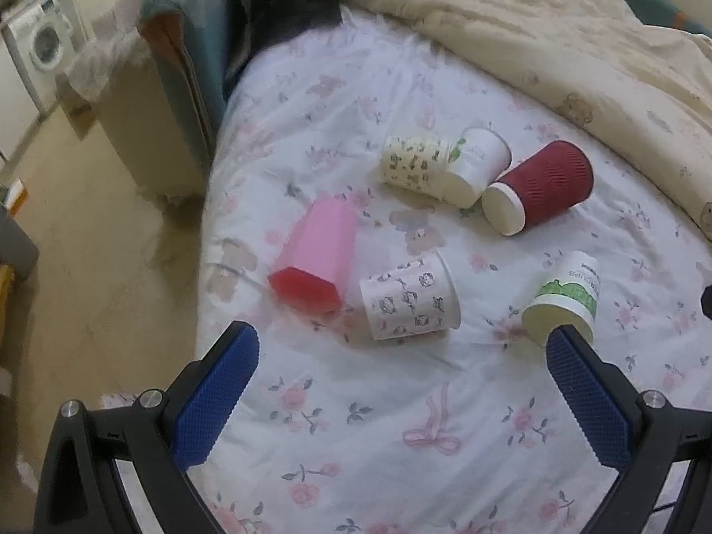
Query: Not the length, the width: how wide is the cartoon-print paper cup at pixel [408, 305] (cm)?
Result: 7.1 cm.
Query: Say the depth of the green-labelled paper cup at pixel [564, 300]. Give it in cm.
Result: 26.0 cm.
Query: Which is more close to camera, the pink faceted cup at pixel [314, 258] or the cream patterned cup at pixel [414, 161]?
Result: The pink faceted cup.
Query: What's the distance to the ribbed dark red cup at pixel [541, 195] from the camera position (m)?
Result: 0.338 m.
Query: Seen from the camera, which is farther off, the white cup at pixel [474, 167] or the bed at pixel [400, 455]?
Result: The white cup.
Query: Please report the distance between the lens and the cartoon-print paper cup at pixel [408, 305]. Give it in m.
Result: 0.253 m.
